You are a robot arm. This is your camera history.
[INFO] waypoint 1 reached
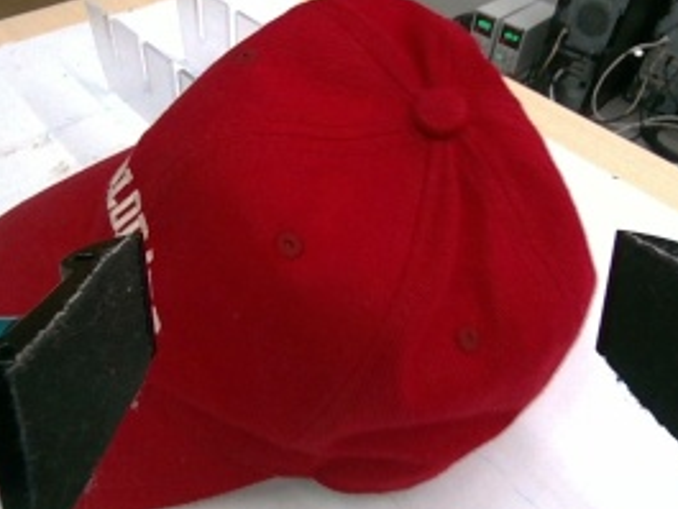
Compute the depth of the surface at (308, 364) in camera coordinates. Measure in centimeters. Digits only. 15.4
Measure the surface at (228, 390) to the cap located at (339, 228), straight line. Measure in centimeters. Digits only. 5.9
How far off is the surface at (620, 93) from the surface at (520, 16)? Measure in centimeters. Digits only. 35.9
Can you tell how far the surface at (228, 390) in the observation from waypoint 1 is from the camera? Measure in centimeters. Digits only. 16.5
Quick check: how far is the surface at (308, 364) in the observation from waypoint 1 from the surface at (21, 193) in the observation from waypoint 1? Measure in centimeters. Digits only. 25.0
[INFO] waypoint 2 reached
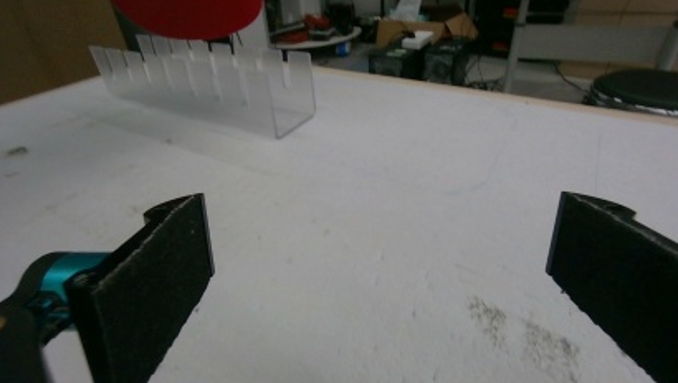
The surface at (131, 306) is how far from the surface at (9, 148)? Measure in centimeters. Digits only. 44.6
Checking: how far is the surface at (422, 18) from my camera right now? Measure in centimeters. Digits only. 258.3
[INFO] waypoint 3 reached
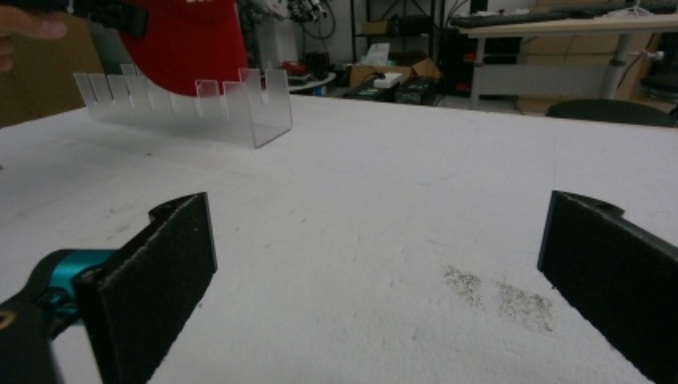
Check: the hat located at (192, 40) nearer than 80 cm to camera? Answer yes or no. yes
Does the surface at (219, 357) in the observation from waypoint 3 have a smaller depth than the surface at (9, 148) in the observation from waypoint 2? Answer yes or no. yes
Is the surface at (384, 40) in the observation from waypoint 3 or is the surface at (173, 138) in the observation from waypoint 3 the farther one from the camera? surface at (384, 40) in the observation from waypoint 3
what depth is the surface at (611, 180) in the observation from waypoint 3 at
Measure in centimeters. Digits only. 25.9
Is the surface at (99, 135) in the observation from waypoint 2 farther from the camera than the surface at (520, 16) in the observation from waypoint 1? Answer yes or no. no
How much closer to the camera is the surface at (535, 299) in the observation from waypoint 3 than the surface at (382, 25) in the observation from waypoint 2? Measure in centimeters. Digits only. 245.8
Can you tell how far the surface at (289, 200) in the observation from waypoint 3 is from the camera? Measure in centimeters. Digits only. 26.3
